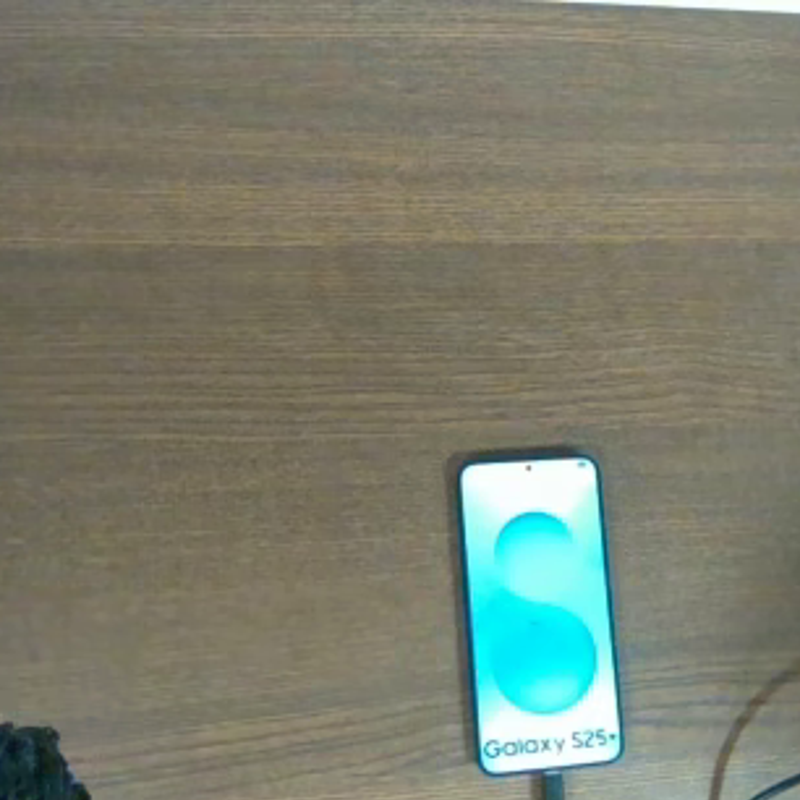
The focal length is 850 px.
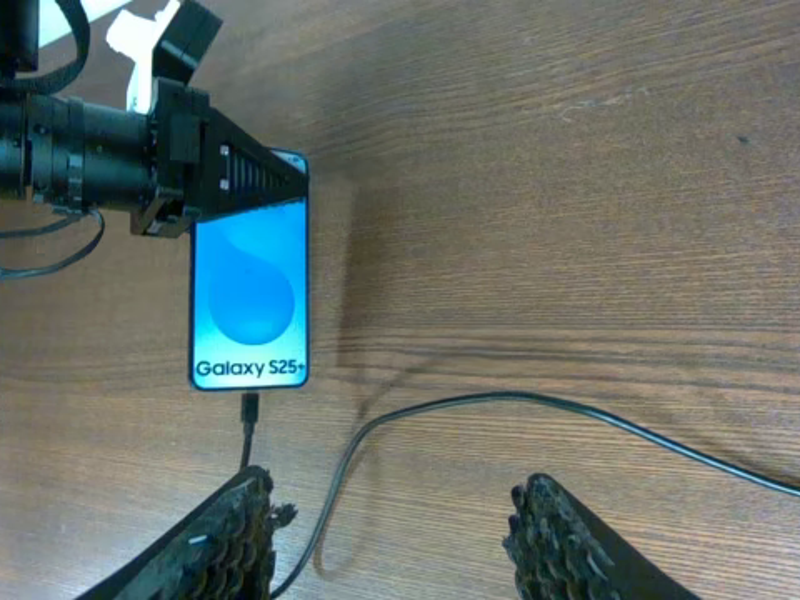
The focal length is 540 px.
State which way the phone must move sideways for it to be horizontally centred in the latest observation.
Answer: right
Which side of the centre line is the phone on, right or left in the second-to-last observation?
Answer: right
